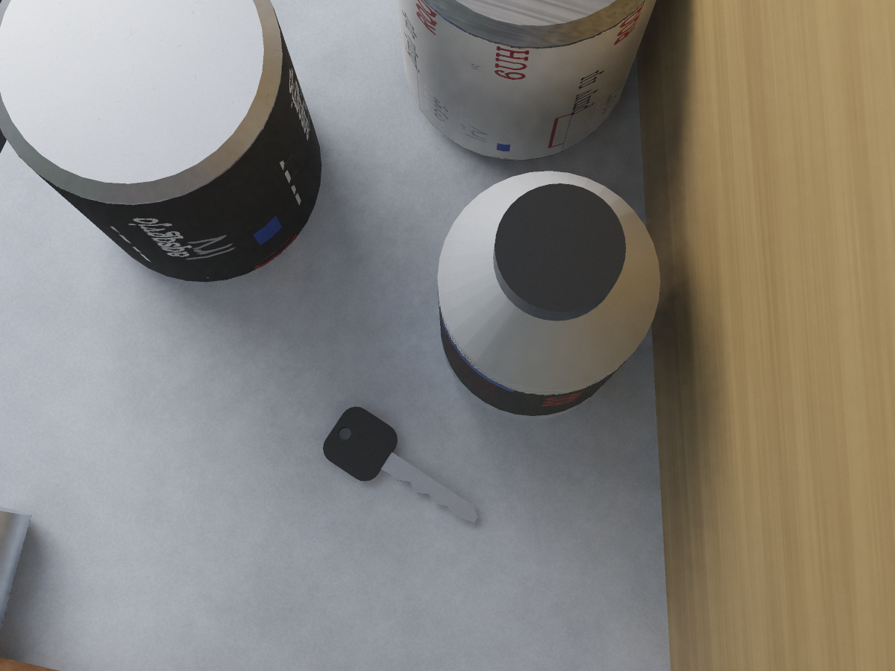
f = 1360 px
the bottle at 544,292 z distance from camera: 31.0cm
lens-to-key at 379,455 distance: 42.7cm
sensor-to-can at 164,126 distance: 33.2cm
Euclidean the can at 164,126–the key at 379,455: 13.8cm
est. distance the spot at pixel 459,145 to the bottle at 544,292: 14.0cm
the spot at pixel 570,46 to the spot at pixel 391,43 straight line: 12.2cm
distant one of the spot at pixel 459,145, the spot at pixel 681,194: the spot at pixel 459,145
